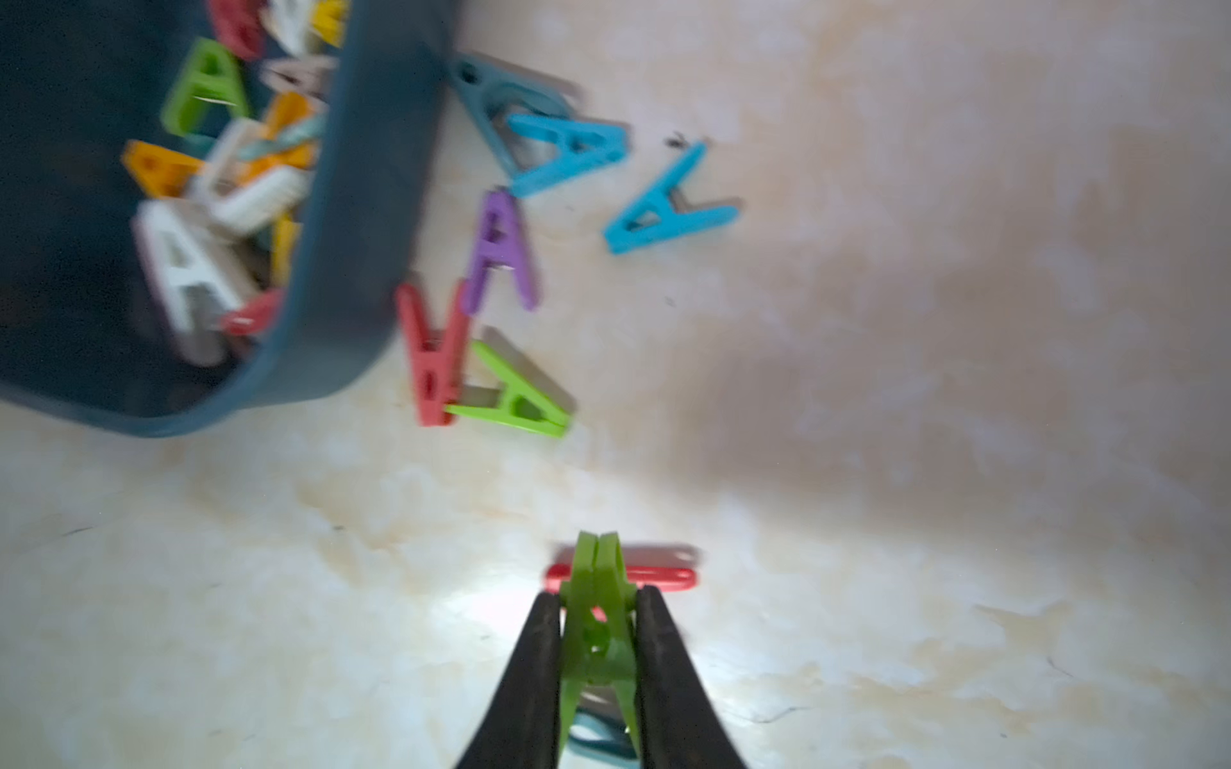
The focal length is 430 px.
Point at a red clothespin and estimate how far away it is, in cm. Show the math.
Location: (433, 359)
Opposite edges: (407, 356), (464, 350)
Apparent span = √((464 − 407)² + (356 − 350)²) = 57 px
True span ≈ 2.2 cm
Depth = focal length × true span ÷ apparent span = 430 × 2.2 ÷ 57 = 16.6 cm
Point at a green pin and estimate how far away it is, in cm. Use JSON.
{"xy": [596, 644], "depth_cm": 8.4}
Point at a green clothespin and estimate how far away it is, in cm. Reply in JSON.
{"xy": [523, 398], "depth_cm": 17.2}
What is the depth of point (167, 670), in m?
0.196
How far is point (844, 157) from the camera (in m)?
0.162
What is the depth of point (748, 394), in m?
0.162
